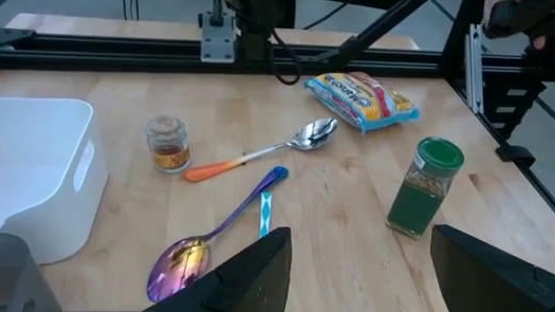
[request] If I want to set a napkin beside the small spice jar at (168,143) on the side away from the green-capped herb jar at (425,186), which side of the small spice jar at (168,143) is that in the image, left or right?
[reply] left
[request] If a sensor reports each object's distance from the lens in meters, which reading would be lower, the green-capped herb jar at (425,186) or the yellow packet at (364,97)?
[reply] the green-capped herb jar
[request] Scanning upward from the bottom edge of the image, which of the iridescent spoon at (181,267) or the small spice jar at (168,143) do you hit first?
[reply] the iridescent spoon
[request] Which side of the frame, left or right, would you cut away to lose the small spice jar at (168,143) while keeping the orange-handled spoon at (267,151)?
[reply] left
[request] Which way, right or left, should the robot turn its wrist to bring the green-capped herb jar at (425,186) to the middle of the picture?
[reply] right
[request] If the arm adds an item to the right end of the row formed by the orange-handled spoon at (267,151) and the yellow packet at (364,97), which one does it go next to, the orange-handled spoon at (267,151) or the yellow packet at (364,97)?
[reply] the yellow packet
